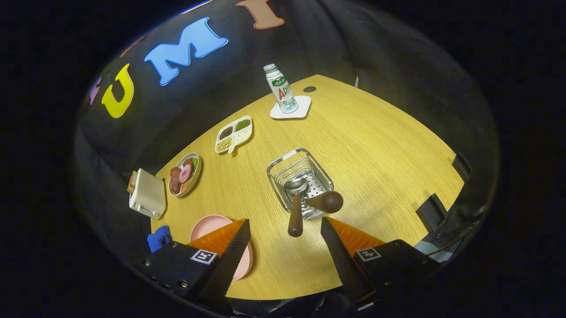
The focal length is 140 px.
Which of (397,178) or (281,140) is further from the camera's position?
(281,140)

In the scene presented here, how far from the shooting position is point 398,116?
31.2 centimetres

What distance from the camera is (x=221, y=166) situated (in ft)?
1.44

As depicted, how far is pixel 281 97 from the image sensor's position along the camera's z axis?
1.432 ft

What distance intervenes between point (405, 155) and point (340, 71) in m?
0.75

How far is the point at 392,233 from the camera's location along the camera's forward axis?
17.3 cm

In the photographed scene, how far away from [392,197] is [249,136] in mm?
443

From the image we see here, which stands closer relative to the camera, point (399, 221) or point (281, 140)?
point (399, 221)

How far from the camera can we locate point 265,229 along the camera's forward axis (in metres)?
0.26

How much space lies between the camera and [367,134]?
0.32m

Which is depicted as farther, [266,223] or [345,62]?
[345,62]

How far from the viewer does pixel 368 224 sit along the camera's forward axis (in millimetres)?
204

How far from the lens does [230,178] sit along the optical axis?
0.39 m

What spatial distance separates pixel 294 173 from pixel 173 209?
494mm

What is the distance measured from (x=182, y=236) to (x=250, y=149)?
0.41m

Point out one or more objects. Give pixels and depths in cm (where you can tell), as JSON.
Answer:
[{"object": "fork", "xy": [326, 201]}, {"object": "pink plate", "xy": [208, 225], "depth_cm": 29.8}, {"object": "wire cutlery holder", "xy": [319, 184]}]

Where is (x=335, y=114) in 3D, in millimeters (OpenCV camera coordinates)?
(149, -177, 402)

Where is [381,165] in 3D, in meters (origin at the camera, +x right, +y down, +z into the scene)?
(0.199, 0.001, 0.258)
